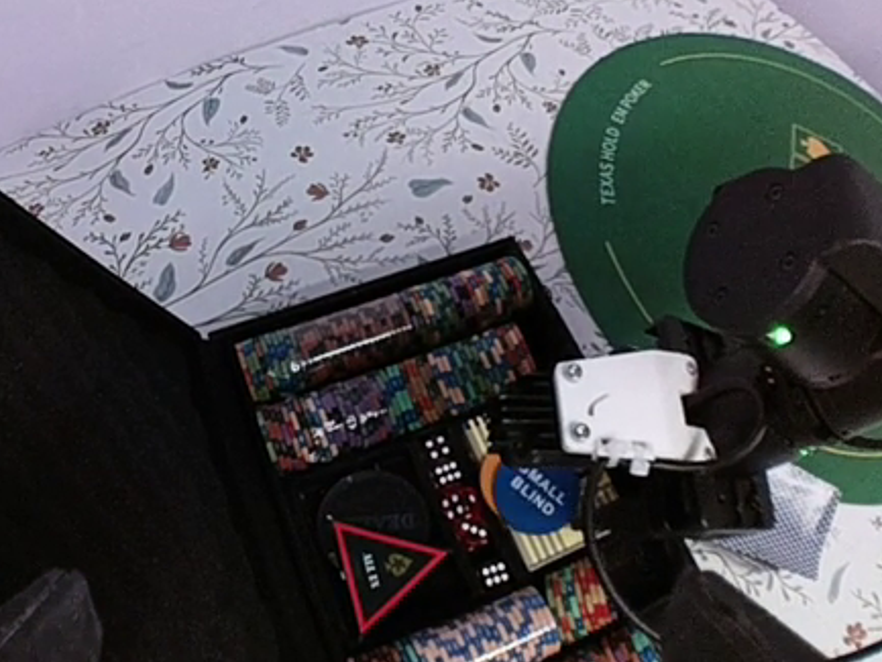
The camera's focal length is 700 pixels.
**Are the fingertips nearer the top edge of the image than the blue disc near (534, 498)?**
No.

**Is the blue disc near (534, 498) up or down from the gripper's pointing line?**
It's down in the gripper's frame.

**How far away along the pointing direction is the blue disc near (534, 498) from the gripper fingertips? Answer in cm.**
Roughly 19.5 cm.

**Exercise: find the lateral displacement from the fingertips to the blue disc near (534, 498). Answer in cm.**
8.1 cm to the right or so.

